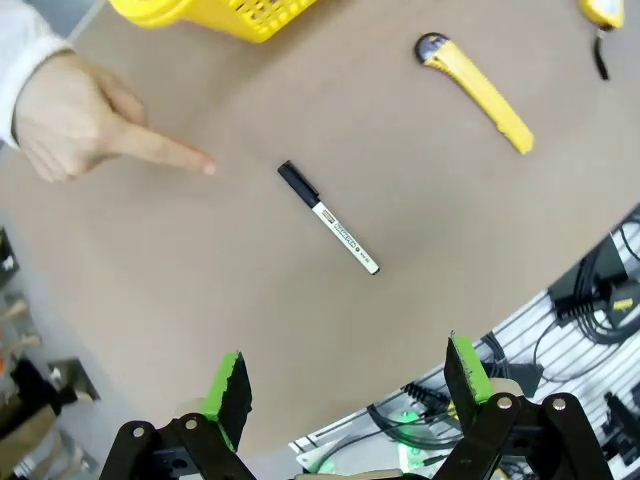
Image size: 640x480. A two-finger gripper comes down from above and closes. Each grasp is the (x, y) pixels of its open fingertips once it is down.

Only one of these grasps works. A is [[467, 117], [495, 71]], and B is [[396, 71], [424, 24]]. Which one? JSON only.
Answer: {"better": "A", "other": "slips"}

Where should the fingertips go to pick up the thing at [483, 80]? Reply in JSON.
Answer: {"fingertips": [[465, 108], [493, 73]]}

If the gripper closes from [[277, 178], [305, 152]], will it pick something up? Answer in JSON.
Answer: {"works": false, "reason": "off_balance"}

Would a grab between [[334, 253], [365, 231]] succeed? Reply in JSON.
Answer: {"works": true}

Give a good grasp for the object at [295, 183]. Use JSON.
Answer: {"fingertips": [[316, 229], [342, 207]]}

